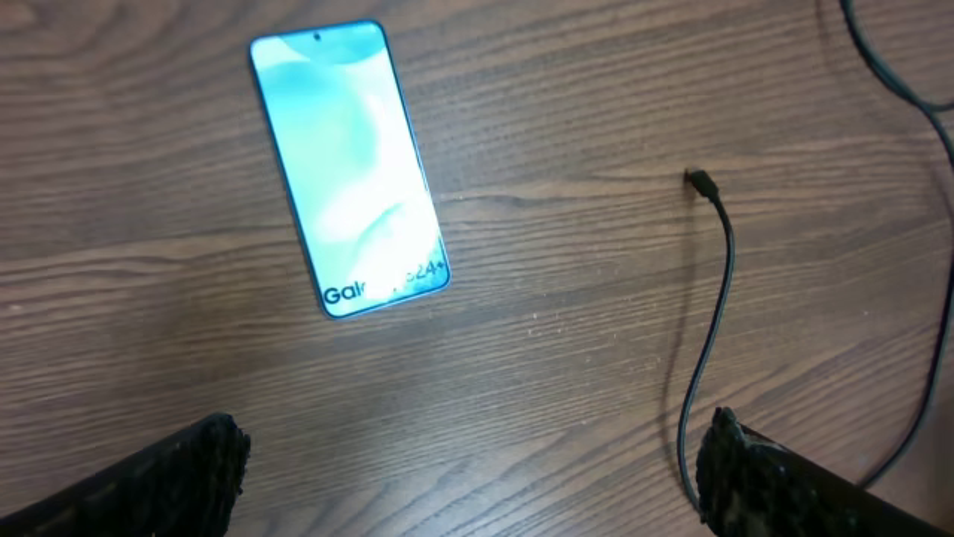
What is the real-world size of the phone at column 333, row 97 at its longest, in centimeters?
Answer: 16 cm
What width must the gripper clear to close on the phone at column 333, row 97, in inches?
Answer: 3 in
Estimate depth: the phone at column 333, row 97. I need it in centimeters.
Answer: 27 cm
